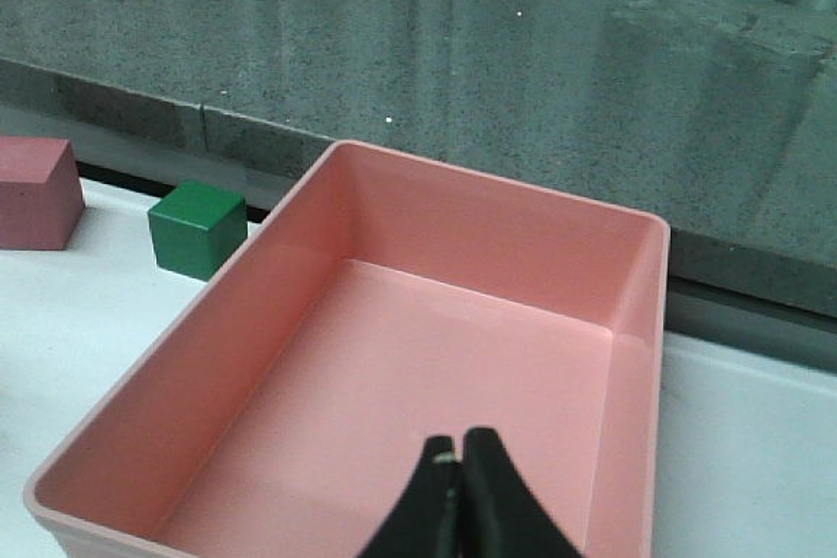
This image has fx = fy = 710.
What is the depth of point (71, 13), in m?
0.622
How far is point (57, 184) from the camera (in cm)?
51.7
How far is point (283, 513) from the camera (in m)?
0.383
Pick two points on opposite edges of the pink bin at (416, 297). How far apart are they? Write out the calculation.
Actual size ≈ 25.1 cm
Edges: (115, 388), (656, 420)
Apparent size = √((656 − 115)² + (420 − 388)²) = 542 px
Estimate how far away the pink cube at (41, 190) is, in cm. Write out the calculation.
Actual size ≈ 8.1 cm
Edges: (41, 138), (41, 248)
Apparent size = 248 − 138 = 110 px
Depth = focal length × actual size ÷ apparent size = 710 × 8.1 ÷ 110 = 52.3 cm
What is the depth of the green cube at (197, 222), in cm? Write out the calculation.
Actual size ≈ 6.6 cm
Edges: (182, 272), (208, 186)
Apparent size = √((208 − 182)² + (272 − 186)²) = 90 px
Depth = focal length × actual size ÷ apparent size = 710 × 6.6 ÷ 90 = 52.1 cm
